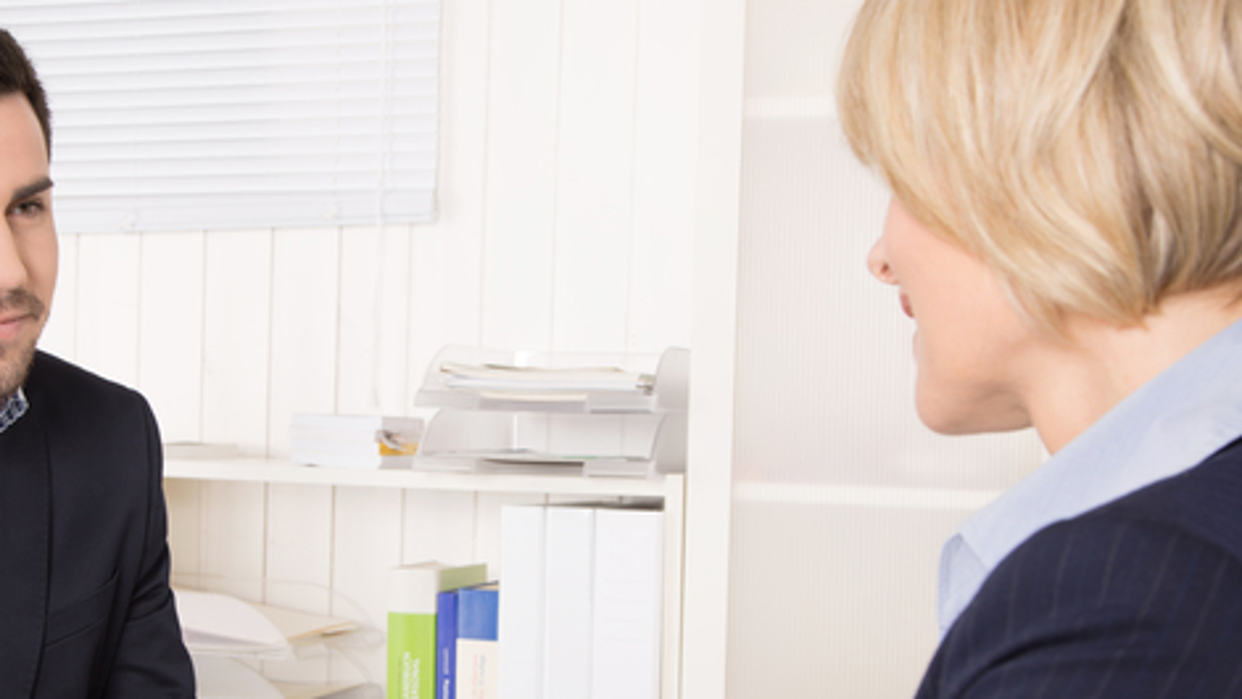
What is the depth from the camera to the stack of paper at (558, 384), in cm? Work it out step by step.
Edges: (440, 379), (653, 386)
Physical span parallel to the image plane ≈ 28.6 cm
Span in pixels = √((653 − 440)² + (386 − 379)²) = 213 px
Focal length ≈ 1610 px
Depth = focal length × physical span ÷ span in pixels = 1610 × 28.6 ÷ 213 = 216.2 cm
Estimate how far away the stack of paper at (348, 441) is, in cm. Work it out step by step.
Edges: (289, 438), (420, 442)
Physical span parallel to the image plane ≈ 18.8 cm
Span in pixels = √((420 − 289)² + (442 − 438)²) = 131 px
Depth = focal length × physical span ÷ span in pixels = 1610 × 18.8 ÷ 131 = 231.1 cm
